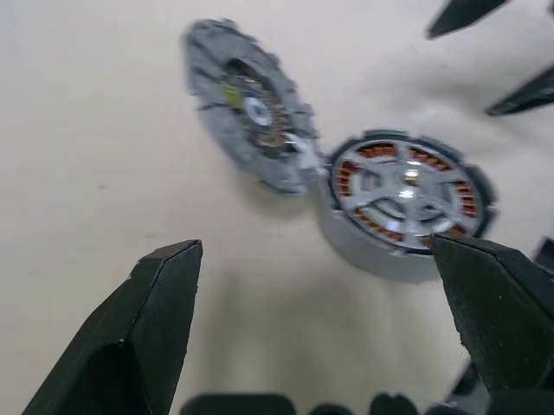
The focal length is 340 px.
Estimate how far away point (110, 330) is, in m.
0.061
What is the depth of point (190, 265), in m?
0.094
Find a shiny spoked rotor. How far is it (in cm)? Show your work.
Pixel: (402, 188)
Edges: (336, 153), (483, 231)
Size in the image = √((483 − 336)² + (231 − 153)²) = 166 px
Actual size ≈ 8.3 cm
Depth = focal length × actual size ÷ size in the image = 340 × 8.3 ÷ 166 = 17.0 cm
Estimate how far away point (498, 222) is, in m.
0.199
